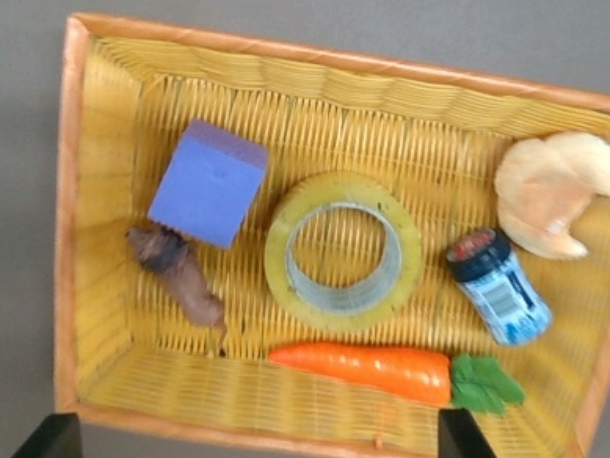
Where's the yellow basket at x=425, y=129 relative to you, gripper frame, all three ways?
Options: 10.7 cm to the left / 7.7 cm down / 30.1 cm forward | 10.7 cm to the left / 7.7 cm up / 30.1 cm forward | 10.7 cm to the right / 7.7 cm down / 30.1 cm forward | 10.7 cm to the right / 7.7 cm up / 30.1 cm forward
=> 10.7 cm to the right / 7.7 cm up / 30.1 cm forward
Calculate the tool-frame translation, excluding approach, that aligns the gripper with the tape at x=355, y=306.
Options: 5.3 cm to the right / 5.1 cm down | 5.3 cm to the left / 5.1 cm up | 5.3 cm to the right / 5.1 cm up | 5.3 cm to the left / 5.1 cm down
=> 5.3 cm to the right / 5.1 cm down
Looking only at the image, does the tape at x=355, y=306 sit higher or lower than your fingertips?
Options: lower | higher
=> higher
